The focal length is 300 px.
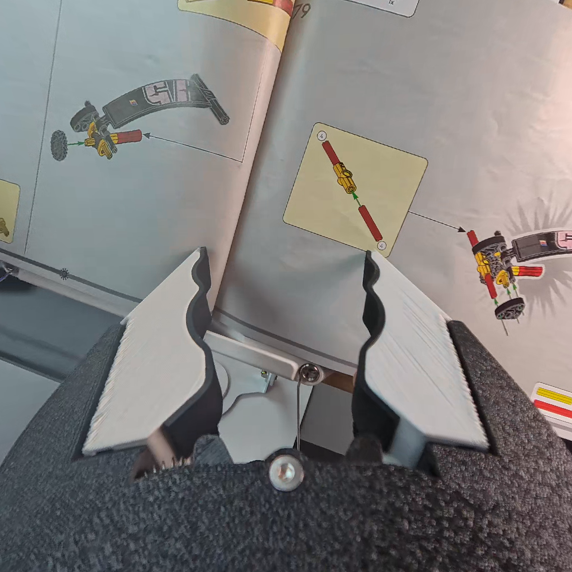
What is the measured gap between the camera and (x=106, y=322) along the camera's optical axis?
0.365 meters

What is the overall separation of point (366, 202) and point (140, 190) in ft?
0.378

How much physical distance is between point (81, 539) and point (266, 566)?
0.090 feet

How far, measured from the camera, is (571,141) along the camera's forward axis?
0.137 meters

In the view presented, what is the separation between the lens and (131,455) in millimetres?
59

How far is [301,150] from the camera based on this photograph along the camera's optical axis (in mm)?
147

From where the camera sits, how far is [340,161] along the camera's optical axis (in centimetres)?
14.5

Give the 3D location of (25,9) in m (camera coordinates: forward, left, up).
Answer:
(0.156, 0.137, 0.146)

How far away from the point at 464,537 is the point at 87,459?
6.6 cm

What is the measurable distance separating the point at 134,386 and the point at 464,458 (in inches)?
2.83

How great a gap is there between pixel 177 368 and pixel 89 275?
124 millimetres

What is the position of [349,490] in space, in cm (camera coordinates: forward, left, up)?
(5.0, -1.1, -3.4)

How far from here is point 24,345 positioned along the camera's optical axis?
322mm

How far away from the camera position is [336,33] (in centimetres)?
13.5

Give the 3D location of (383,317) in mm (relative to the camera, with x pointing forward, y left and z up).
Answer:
(93, -30, -9)

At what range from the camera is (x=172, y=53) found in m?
0.139

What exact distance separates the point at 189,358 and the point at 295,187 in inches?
4.07

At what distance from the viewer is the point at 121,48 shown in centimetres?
14.4
